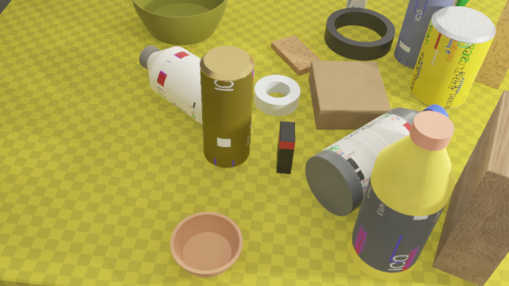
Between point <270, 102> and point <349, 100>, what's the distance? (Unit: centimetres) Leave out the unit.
9.6

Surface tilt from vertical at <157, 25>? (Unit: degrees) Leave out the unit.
15

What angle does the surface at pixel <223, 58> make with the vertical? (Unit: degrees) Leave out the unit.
90

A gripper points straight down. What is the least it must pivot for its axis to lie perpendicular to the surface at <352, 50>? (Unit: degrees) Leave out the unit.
90

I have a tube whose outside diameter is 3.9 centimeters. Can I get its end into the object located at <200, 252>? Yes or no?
yes

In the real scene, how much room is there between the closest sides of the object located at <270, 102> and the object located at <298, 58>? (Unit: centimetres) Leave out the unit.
3.1

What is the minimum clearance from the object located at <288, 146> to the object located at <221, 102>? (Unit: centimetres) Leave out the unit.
3.1

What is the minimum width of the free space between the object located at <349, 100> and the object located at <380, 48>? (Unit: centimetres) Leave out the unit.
4.5

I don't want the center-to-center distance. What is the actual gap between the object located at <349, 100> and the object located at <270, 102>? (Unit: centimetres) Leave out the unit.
1.7

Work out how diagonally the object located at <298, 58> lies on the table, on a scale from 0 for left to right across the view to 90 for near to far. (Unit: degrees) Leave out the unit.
60

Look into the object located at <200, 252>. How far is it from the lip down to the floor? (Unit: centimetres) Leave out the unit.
2.0

